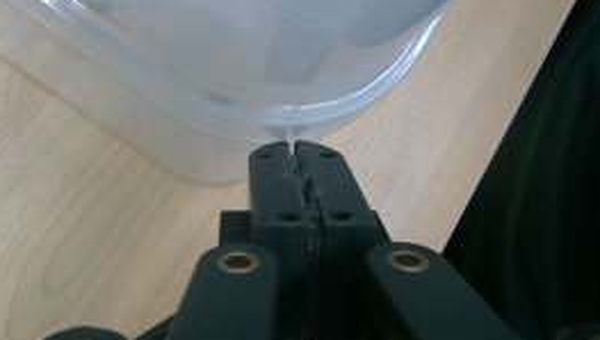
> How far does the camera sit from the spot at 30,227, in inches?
7.1 inches.
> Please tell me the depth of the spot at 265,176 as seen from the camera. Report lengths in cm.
10.5 centimetres.
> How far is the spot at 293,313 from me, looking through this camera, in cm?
8.8 centimetres.
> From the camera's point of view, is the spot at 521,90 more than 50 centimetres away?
Nope.
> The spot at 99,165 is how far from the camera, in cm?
19.0 centimetres.
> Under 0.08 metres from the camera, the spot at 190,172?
Nope.
